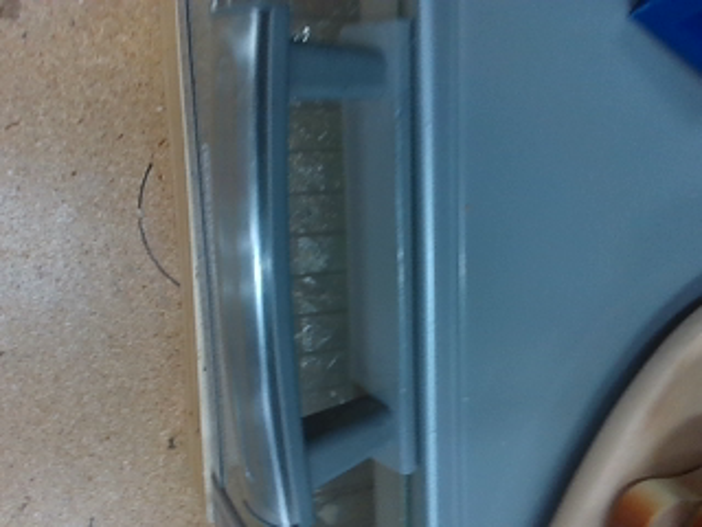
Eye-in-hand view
depth at the counter located at (88, 264): 15.1 in
the spot at (143, 339) range from camera: 15.9 in
range the counter located at (88, 264) to the door handle located at (268, 264): 10.5 in
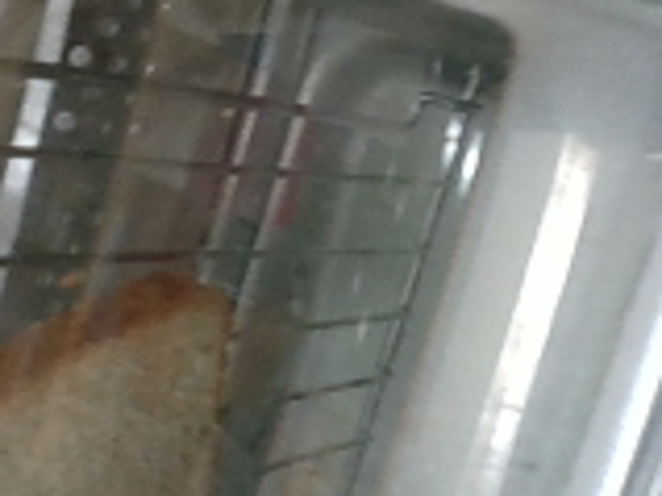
depth at the spot at (418, 473): 5.0 in
the spot at (505, 427) range from camera: 4.9 in
range the spot at (547, 2) to the spot at (505, 427): 1.6 in
